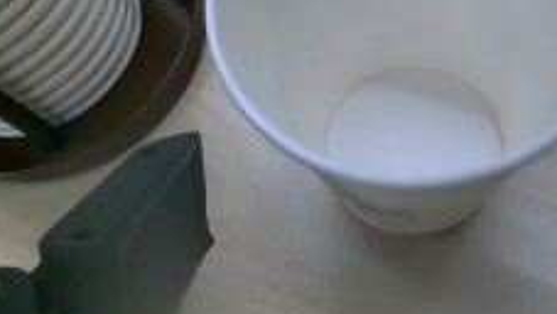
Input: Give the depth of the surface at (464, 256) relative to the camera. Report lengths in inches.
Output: Approx. 5.7in
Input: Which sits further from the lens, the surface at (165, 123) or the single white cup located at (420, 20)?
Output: The surface at (165, 123)
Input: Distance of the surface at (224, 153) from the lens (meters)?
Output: Approx. 0.175m
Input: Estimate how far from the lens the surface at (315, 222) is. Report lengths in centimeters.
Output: Approx. 16.0cm
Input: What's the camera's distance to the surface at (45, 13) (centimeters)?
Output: Approx. 14.7cm
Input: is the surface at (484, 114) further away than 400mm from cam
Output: No
